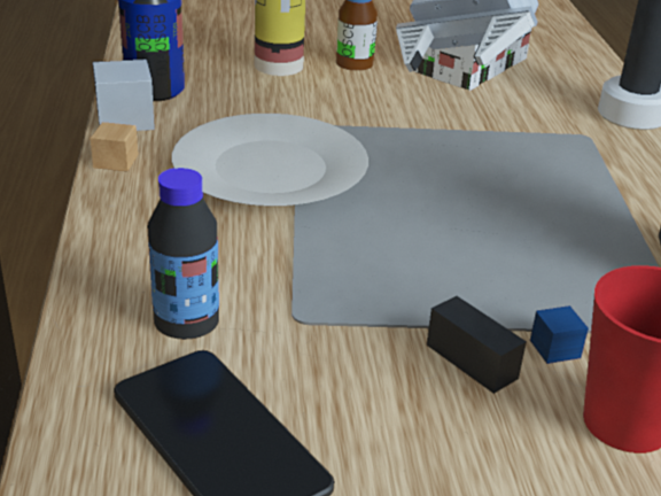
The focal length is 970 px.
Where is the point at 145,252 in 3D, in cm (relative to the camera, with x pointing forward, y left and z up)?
(80.9, 15.4, -0.3)

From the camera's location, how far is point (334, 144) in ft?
3.150

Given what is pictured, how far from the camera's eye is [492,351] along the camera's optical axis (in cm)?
66.6

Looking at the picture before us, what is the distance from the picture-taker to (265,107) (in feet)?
3.462

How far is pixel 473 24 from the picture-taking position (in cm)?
77.3

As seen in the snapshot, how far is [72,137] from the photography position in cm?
259.7

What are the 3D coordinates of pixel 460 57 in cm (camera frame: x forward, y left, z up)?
(110.7, -14.7, 21.4)

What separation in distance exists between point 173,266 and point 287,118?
35.5cm

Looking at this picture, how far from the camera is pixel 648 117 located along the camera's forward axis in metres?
1.041

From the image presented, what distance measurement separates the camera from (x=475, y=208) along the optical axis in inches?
35.04

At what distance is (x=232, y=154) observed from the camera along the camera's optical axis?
0.946m

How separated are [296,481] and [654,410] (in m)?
0.229

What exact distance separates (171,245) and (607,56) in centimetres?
75.8

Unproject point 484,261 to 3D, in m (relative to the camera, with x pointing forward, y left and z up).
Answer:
(0.817, -0.130, -0.011)

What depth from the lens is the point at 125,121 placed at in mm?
984

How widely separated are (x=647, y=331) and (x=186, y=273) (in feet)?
1.047
